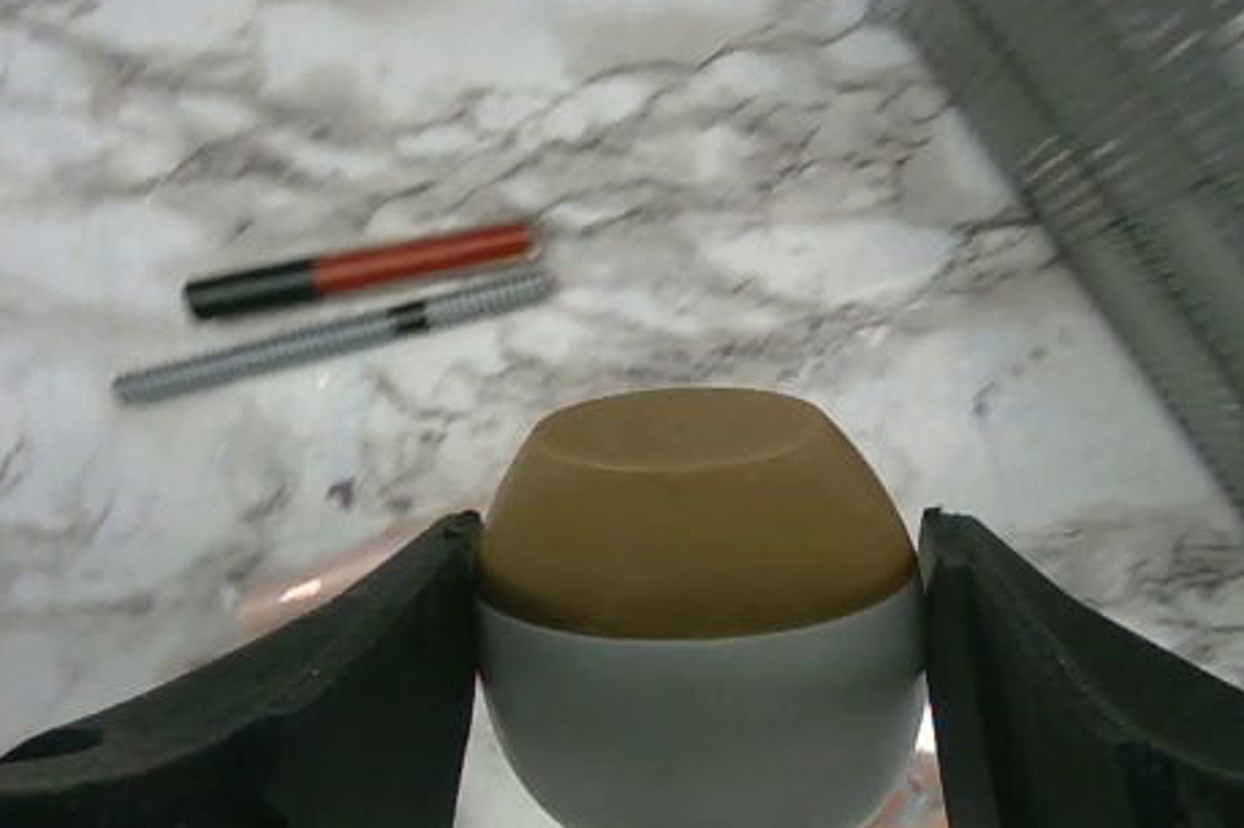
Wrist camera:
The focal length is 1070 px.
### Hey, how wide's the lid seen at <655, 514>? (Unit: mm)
Approximately 52 mm.

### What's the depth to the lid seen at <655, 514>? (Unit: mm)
Approximately 123 mm.

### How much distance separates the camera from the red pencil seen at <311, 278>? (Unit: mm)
307 mm or so.

